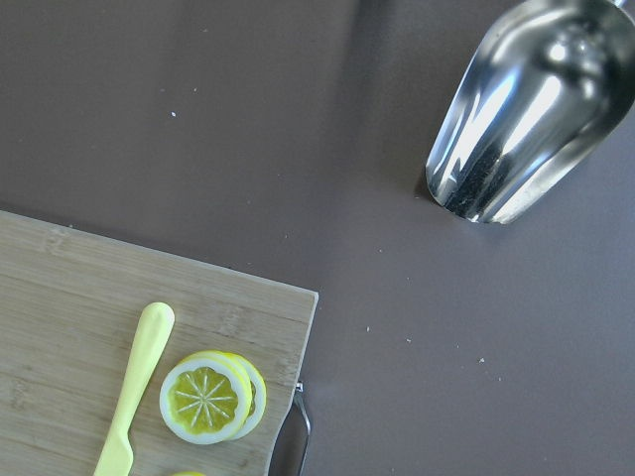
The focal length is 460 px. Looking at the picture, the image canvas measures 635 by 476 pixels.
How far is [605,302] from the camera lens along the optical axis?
1.024 ft

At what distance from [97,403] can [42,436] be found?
0.048m

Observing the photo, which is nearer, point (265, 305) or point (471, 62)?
point (471, 62)

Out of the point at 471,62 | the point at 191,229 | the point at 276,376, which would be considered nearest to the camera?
the point at 471,62

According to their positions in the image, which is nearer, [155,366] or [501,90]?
[501,90]

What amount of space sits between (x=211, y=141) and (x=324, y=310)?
14.5 cm

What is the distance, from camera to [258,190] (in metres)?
0.326

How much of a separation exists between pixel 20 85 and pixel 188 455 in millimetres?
292

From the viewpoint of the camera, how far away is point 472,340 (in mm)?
318

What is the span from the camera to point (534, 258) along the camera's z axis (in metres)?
0.315

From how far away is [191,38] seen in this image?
32.7cm

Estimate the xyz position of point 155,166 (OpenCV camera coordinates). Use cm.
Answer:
(-11.8, -5.1, 33.0)

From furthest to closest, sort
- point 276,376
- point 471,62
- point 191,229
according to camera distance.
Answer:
point 191,229 > point 276,376 > point 471,62

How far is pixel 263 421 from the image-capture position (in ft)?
1.018

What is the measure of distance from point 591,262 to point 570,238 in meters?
0.022

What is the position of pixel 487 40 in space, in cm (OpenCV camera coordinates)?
(10.1, -11.8, 27.5)

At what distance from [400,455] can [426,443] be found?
0.020 metres

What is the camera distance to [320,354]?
0.324 m

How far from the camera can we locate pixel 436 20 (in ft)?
1.038

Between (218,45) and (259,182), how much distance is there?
0.102m

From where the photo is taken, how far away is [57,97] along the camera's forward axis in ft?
1.097

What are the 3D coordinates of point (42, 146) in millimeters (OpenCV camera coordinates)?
(-203, -66, 336)
